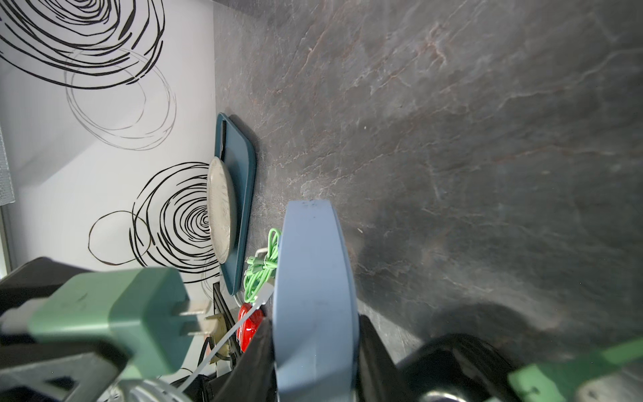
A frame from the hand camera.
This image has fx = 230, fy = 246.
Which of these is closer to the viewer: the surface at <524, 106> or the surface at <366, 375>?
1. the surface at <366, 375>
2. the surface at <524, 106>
1
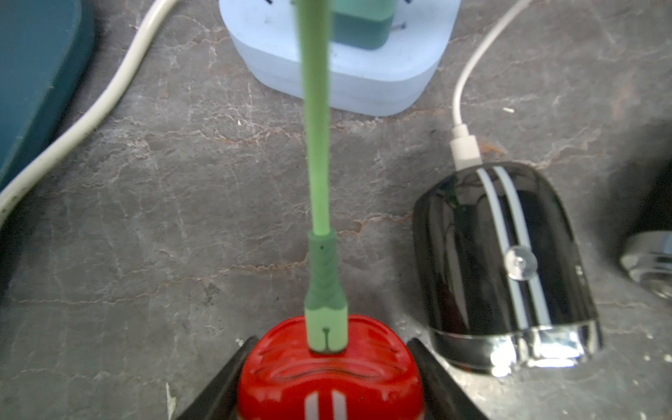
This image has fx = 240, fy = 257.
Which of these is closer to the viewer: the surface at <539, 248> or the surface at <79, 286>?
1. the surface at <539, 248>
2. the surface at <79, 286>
1
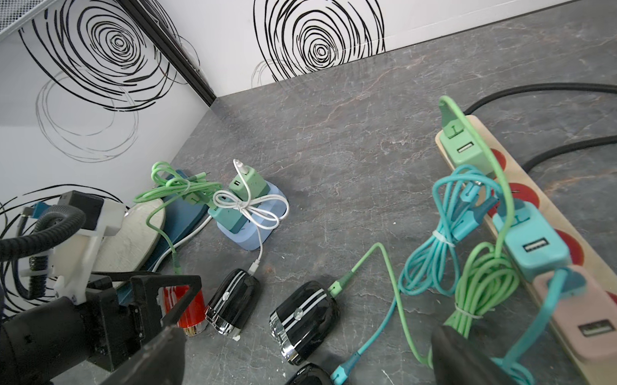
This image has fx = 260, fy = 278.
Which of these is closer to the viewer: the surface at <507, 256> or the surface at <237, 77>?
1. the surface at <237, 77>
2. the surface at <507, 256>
2
